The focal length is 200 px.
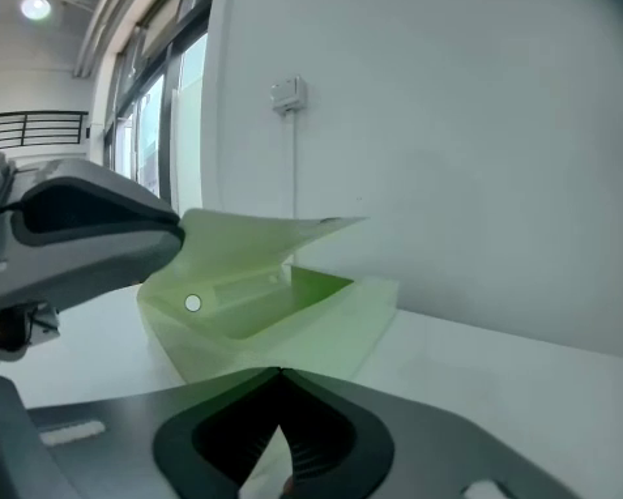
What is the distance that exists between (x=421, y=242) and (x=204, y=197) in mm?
677

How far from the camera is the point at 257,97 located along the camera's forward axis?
51.2 cm

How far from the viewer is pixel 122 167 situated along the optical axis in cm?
188.0

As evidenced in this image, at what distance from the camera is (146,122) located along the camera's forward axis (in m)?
1.388

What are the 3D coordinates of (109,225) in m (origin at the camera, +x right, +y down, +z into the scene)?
(-0.091, -0.014, 0.062)

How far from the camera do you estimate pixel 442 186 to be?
36.3 centimetres

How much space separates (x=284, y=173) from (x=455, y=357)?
52.8 centimetres

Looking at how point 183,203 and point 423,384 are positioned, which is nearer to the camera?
point 423,384

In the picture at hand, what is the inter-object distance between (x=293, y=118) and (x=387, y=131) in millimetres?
242

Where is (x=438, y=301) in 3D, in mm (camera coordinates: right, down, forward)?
(274, 104, 386)

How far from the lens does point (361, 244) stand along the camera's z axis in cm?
45.1

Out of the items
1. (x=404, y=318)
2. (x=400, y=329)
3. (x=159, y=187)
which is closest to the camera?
(x=400, y=329)

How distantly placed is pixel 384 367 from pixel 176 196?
1691 millimetres

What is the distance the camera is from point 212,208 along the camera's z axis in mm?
632

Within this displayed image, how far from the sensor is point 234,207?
608 mm

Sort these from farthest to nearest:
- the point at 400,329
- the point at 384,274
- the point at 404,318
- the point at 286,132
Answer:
the point at 286,132
the point at 384,274
the point at 404,318
the point at 400,329

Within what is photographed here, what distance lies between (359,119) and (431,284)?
39.0 cm

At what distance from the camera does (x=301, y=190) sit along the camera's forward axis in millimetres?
503

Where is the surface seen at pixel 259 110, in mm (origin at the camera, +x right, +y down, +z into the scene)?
(-142, -419, 519)

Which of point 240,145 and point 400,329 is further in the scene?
point 240,145

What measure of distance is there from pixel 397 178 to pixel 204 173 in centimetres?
60.9

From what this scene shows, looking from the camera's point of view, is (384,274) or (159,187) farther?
(159,187)

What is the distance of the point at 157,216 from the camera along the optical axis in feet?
0.269
